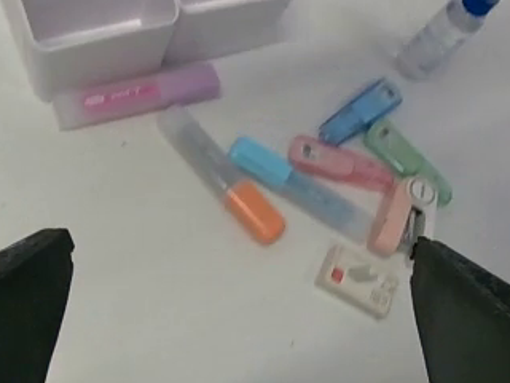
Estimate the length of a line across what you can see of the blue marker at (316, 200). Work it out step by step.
Physical size ≈ 11.8 cm
Edge pixels: (232, 144), (366, 233)
Apparent size = sqrt((366 - 232)^2 + (233 - 144)^2) = 161 px
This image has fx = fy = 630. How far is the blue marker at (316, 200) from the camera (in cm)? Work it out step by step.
Depth = focal length * physical size / apparent size = 630 * 11.8 / 161 = 46.2 cm
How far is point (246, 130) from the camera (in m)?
0.47
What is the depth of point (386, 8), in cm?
55.7
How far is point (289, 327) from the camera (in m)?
0.42
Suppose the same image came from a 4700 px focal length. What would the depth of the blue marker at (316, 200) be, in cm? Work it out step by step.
Depth = focal length * physical size / apparent size = 4700 * 11.8 / 161 = 344.5 cm
